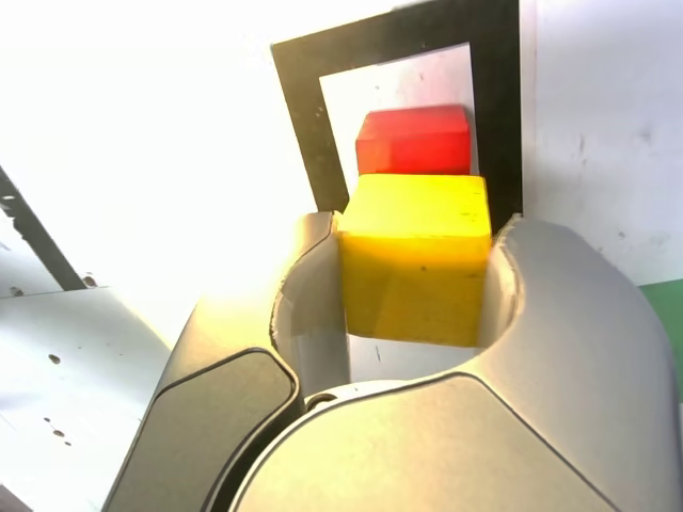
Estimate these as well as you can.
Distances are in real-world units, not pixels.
line length point x=614, y=31 to point x=18, y=320: 39 cm
the red cube @ x=413, y=141 z distance from camera: 15 cm
more remote of the yellow cube @ x=415, y=256 and point x=491, y=173: point x=491, y=173
distance from camera to point x=176, y=50: 18 cm
d(the yellow cube @ x=415, y=256, point x=491, y=173): 10 cm
